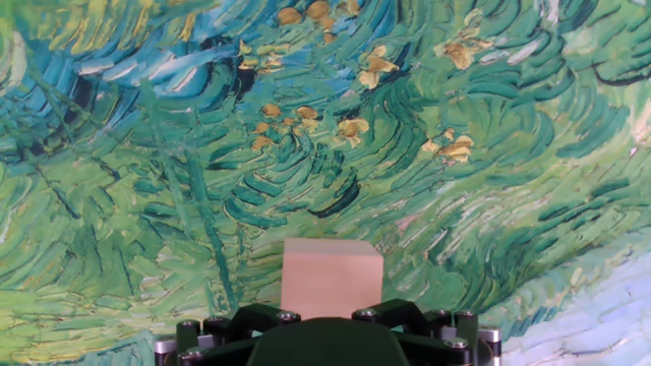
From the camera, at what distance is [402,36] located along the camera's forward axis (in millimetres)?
328

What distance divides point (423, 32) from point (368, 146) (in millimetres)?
91

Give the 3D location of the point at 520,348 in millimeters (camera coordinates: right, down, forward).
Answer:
(145, 121, 352)

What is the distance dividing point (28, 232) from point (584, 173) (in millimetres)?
401

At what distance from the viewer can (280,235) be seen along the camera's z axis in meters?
0.330

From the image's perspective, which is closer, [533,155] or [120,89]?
[120,89]

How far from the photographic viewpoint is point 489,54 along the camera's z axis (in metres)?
0.335

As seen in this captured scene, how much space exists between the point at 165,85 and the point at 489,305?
0.931 feet

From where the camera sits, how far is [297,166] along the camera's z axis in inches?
12.91

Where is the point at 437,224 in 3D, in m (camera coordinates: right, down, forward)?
(0.080, 0.026, 0.340)

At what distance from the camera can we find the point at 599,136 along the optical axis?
0.346 m

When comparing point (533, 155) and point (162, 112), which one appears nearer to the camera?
point (162, 112)

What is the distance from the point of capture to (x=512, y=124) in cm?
34.0

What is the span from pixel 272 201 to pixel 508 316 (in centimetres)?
19.8

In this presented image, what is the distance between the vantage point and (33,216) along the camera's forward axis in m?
0.314

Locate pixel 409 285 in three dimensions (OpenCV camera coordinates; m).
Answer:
(0.059, 0.071, 0.341)

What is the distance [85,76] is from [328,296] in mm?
218

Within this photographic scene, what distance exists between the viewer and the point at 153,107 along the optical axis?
0.316 meters

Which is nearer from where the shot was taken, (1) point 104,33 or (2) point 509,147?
(1) point 104,33

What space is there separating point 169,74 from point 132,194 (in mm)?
86

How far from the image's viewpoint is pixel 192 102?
31.8cm
